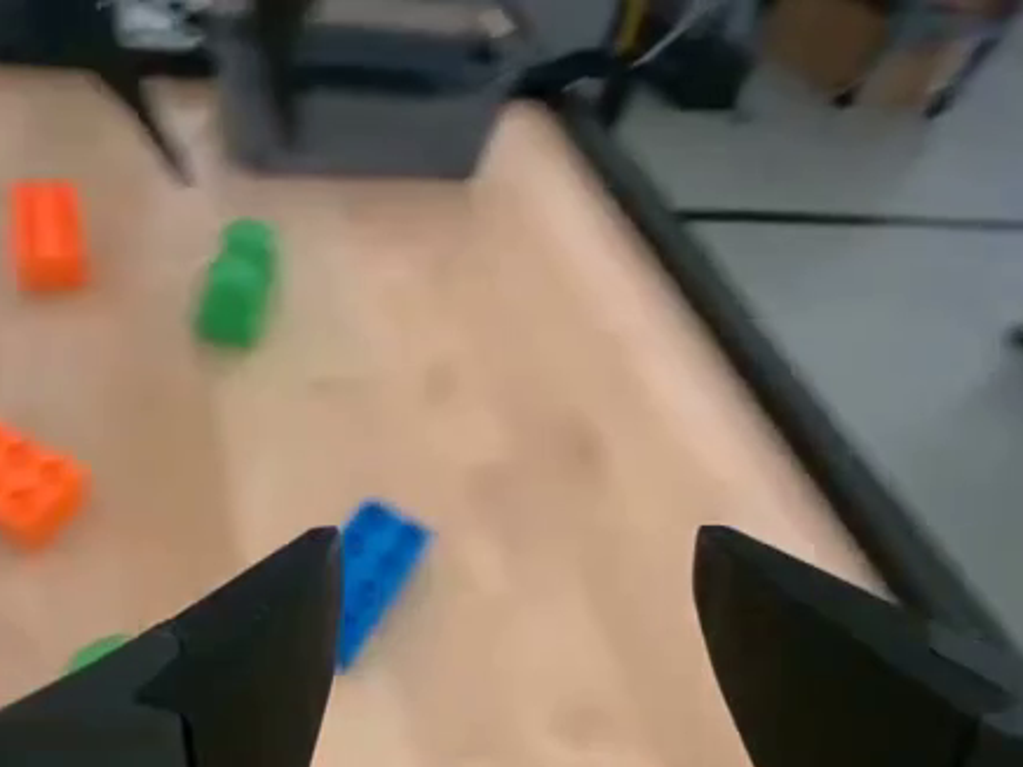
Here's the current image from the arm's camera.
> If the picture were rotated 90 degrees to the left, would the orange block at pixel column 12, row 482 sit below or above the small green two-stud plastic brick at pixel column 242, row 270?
below
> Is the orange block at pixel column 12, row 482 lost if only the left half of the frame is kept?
no
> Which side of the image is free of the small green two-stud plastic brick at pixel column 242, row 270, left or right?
right
